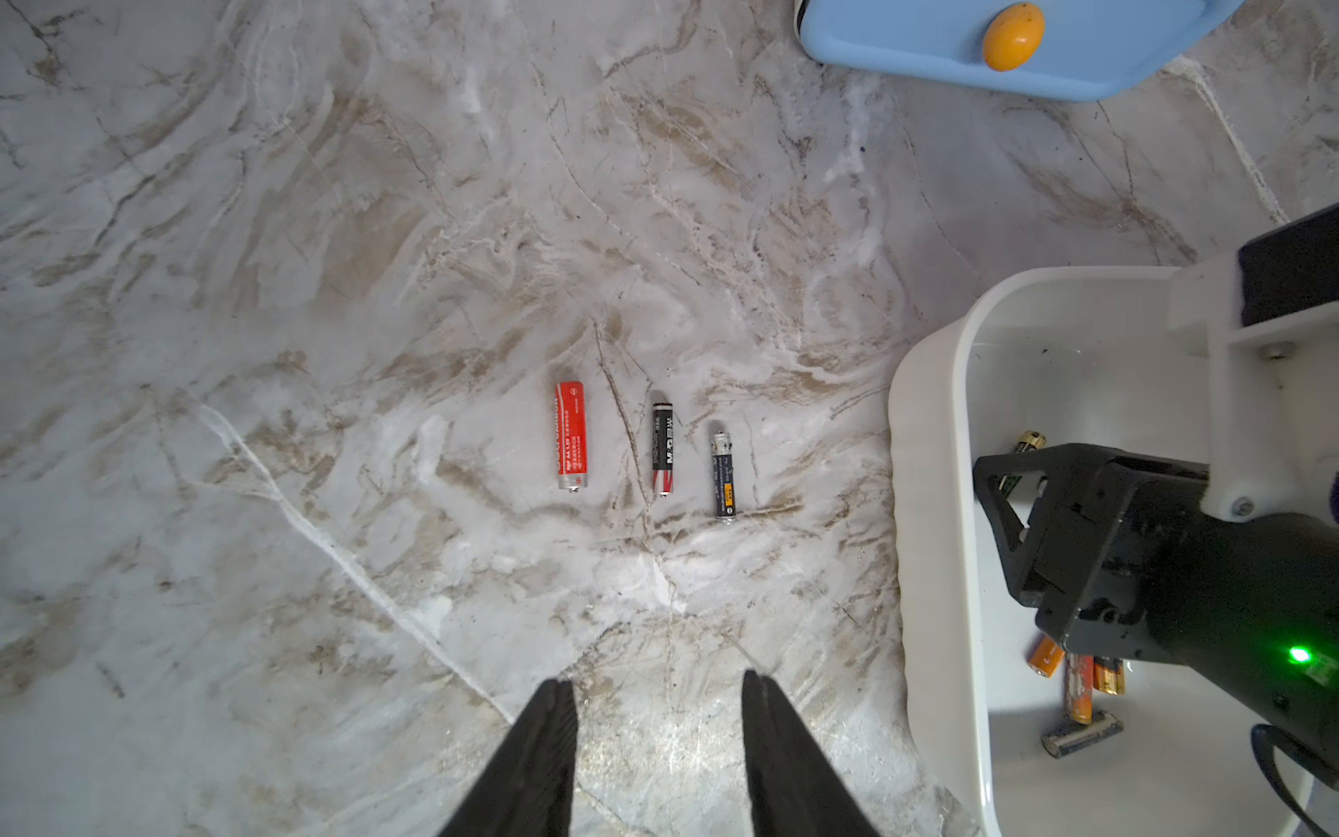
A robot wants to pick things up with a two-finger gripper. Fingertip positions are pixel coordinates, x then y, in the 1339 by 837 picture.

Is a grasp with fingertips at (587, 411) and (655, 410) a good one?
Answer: No

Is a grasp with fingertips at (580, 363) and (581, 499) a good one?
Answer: Yes

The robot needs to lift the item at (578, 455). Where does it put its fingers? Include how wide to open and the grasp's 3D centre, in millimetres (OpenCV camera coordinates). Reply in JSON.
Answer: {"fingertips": [[538, 431], [607, 431]], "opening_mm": 34, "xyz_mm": [-43, -2, 230]}

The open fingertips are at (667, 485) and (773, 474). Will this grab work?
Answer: No

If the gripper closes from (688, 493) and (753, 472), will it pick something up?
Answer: Yes

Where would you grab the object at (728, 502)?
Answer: [[691, 480], [750, 476]]

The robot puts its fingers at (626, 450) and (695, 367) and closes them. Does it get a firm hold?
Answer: No

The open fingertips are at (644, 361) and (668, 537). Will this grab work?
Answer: Yes

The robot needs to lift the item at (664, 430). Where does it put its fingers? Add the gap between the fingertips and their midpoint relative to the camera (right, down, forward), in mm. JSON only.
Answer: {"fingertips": [[632, 448], [690, 448]], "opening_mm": 30, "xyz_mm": [0, 6, 236]}

